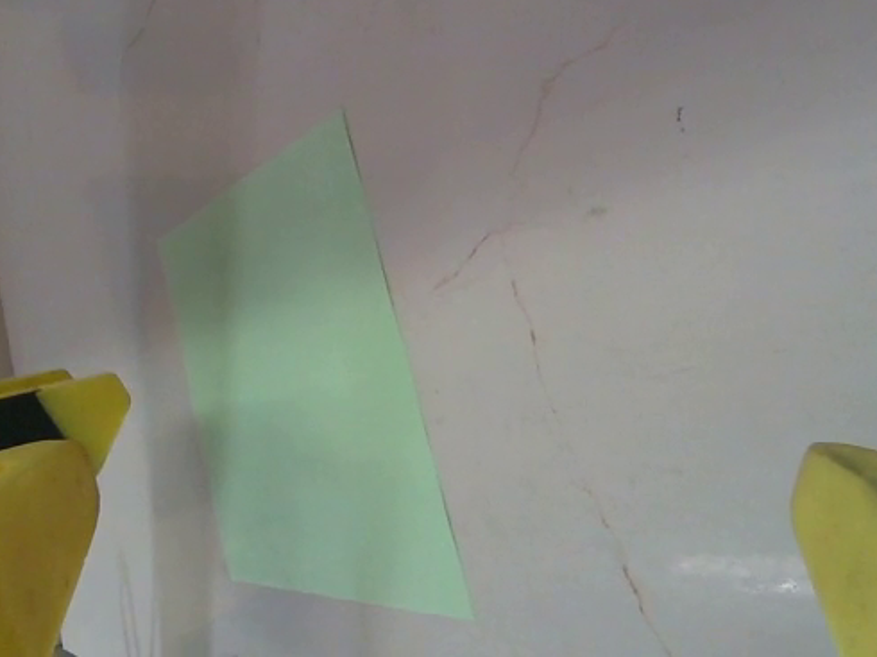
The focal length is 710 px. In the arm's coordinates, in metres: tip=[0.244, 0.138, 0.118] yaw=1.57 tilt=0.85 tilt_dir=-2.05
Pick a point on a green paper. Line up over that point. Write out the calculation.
Green paper: pixel (305, 401)
Where the gripper would land: (761, 334)
Offset right in the image ≈ -0.196 m
Offset up in the image ≈ -0.069 m
Image right, in the arm's axes = (cos(yaw), sin(yaw)) = (cos(1.57), sin(1.57)) = (0.001, 1.000)
Image up, in the arm's axes = (-sin(yaw), cos(yaw)) = (-1.000, 0.001)
Move = offset right · image right + offset up · image up = -0.196 · (0.001, 1.000) + (-0.069) · (-1.000, 0.001) = (0.069, -0.196) m
Goal = tip + move = (0.244, 0.138) + (0.069, -0.196) = (0.313, -0.058) m
Length of the move = √(0.069² + (-0.196)²) = 0.208 m
Lined up before moving (within 0.02 m)? 0.208 ≥ 0.02, so no
